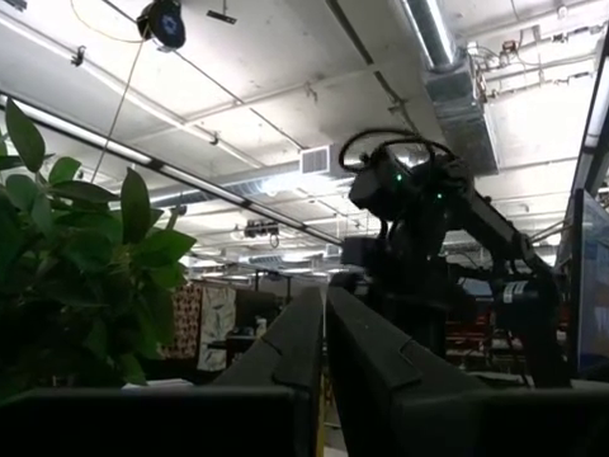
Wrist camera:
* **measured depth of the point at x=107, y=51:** 289cm
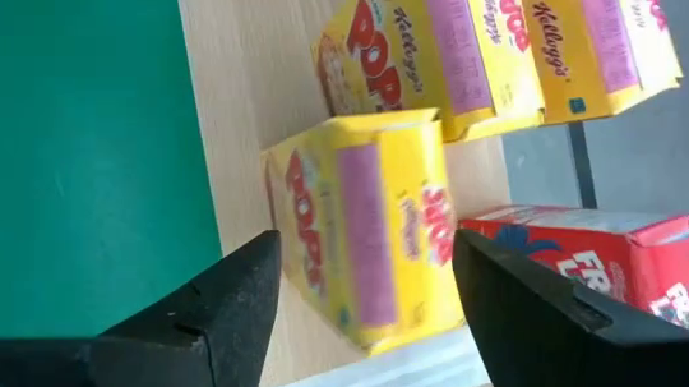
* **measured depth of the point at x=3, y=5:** 32cm
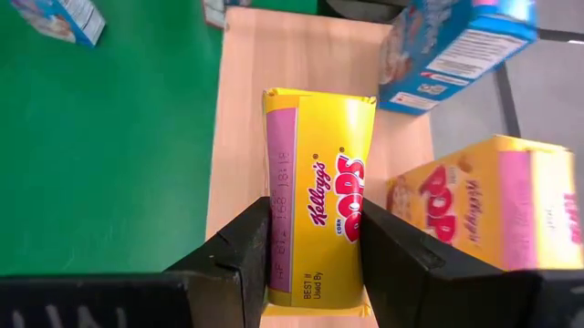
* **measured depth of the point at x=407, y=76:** 22cm
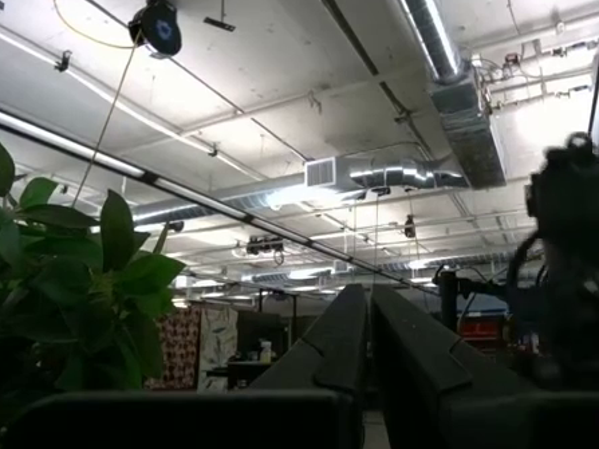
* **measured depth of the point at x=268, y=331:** 515cm
